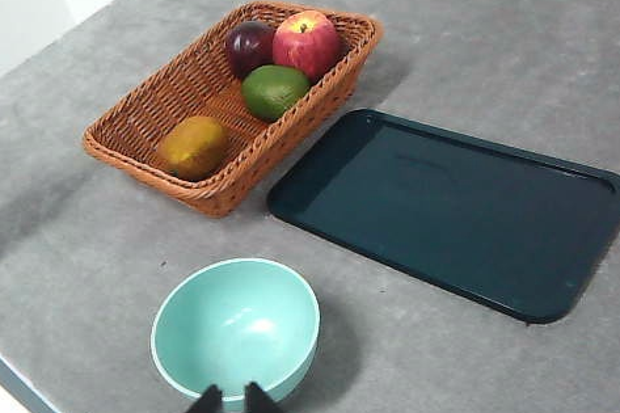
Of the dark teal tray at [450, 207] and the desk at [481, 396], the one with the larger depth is the dark teal tray.
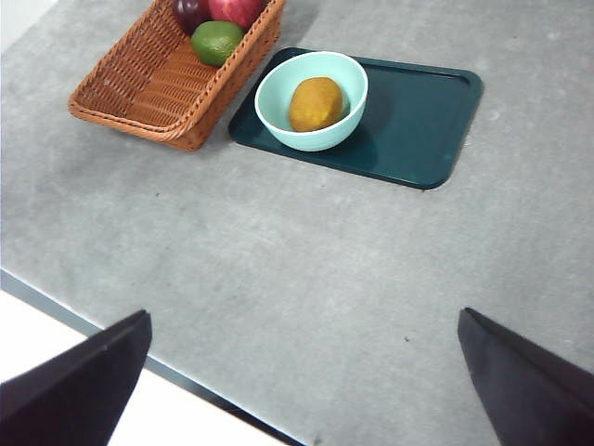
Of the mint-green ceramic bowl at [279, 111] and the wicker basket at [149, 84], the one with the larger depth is the wicker basket.
